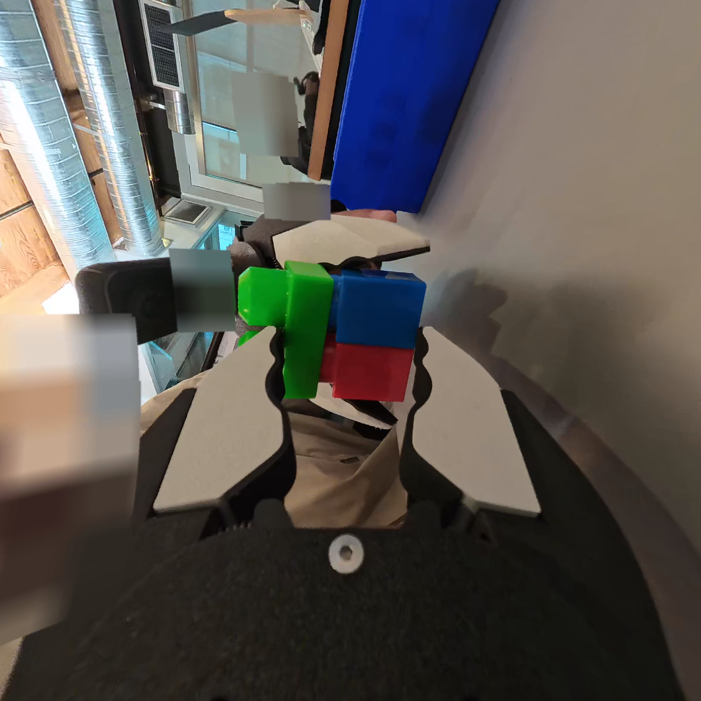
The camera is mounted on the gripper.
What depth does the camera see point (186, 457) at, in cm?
6.9
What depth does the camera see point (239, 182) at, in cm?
485.2
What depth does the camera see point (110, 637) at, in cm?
4.0
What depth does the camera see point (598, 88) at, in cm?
12.8
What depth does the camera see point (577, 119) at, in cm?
13.6
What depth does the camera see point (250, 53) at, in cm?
378.2
